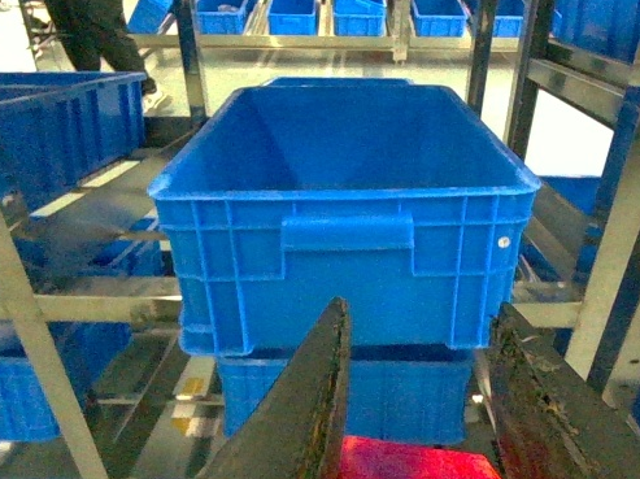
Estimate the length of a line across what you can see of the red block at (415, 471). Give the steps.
Physical size ≈ 2.6 cm
Opposite edges: (339, 471), (495, 471)
Apparent size = 495 - 339 = 156 px
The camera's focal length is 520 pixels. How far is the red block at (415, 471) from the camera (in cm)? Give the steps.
Distance = focal length × physical size / apparent size = 520 × 2.6 / 156 = 8.7 cm
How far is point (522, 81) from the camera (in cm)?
111.2
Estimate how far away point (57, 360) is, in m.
0.637
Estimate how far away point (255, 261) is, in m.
0.430
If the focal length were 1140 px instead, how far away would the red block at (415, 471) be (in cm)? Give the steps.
Distance = focal length × physical size / apparent size = 1140 × 2.6 / 156 = 19.0 cm
